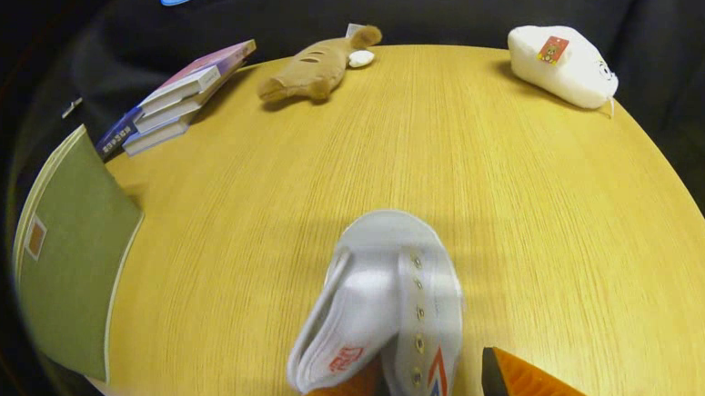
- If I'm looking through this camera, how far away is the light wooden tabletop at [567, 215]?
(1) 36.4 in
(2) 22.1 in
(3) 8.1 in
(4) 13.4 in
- (3) 8.1 in
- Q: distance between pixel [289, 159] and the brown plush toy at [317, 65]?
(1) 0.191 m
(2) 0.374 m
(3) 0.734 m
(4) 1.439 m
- (1) 0.191 m
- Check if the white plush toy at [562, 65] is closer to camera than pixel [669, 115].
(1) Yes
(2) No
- (1) Yes
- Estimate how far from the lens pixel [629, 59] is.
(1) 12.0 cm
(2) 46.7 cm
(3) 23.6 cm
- (2) 46.7 cm
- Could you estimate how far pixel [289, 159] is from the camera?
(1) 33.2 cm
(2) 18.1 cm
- (1) 33.2 cm
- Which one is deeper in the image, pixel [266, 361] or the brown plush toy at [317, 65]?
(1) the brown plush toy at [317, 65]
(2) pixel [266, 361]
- (1) the brown plush toy at [317, 65]
